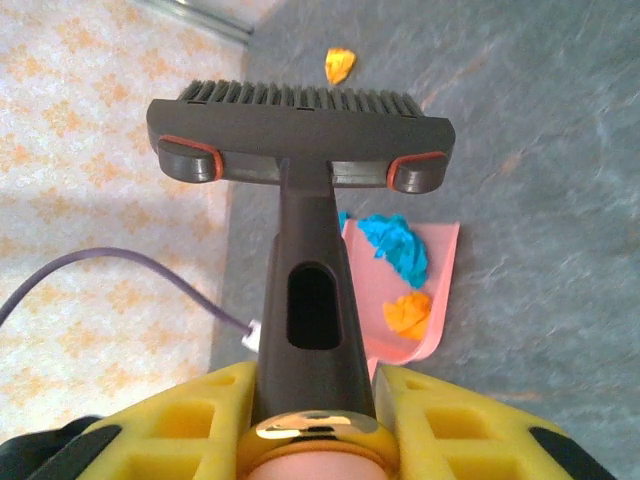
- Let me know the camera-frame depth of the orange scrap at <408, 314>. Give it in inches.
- about 13.6 inches
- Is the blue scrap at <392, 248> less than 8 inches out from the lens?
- no
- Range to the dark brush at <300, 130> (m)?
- about 0.164 meters
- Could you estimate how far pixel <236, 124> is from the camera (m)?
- about 0.168 meters
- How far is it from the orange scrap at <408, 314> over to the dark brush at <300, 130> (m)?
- about 0.231 meters
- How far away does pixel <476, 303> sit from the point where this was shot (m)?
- about 0.307 meters
